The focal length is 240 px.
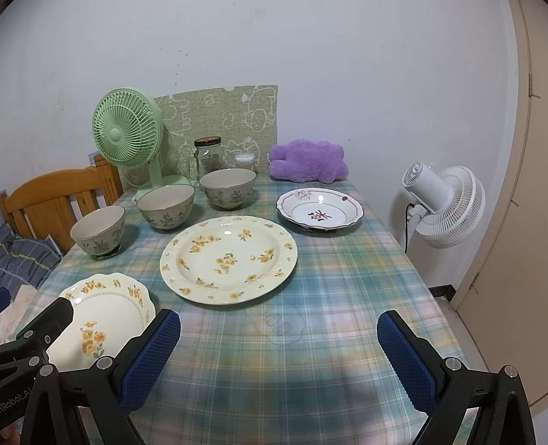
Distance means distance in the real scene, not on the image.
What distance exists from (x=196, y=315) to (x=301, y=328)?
0.135 m

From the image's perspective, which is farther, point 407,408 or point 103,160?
point 103,160

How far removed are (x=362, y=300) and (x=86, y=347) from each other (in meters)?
0.383

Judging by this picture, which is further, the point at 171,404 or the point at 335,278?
the point at 335,278

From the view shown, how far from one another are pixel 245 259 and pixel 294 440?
27.0 centimetres

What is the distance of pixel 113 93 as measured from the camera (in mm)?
410

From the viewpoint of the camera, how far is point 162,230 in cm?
46.8

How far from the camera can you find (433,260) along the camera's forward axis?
3.265 ft

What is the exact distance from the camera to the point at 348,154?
73.1cm

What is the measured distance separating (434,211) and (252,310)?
2.091 ft

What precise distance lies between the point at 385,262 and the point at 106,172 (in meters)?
0.853

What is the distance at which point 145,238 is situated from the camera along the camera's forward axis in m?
0.441

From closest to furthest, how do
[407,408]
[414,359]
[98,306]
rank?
[414,359]
[407,408]
[98,306]

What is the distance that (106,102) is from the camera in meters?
0.418

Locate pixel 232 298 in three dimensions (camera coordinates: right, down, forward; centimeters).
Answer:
(-4.9, 8.9, 26.7)

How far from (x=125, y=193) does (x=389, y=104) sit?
0.894 metres

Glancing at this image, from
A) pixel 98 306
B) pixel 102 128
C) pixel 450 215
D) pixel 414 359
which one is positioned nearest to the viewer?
pixel 414 359

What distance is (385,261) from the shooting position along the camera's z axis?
36.8 cm

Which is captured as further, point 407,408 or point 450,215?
point 450,215

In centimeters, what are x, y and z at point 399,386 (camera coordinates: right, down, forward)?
(13.3, 17.0, 18.3)

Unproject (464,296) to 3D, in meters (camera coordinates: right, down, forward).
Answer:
(1.063, 0.387, 0.977)

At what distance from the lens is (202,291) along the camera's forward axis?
0.907 ft

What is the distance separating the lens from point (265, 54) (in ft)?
1.865
